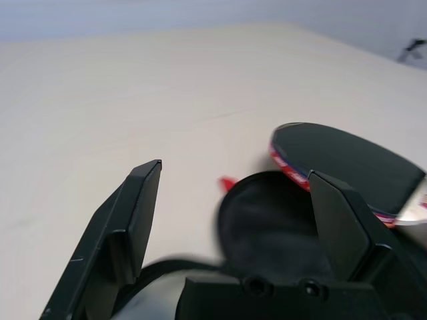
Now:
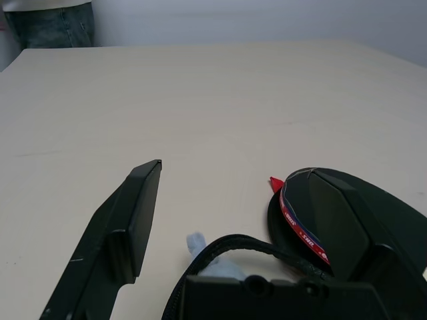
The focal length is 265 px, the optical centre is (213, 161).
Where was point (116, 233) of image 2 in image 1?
on the gripper
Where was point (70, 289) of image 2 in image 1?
on the gripper
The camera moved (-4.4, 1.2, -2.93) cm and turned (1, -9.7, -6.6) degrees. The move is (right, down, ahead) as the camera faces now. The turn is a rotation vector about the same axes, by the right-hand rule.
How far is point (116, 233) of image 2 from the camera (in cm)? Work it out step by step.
In image 1: it moves with the camera, so can't triangulate
Depth by eye ≈ 7.7 cm
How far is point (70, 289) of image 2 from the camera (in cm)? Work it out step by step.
In image 1: it moves with the camera, so can't triangulate
Depth by eye ≈ 6.1 cm
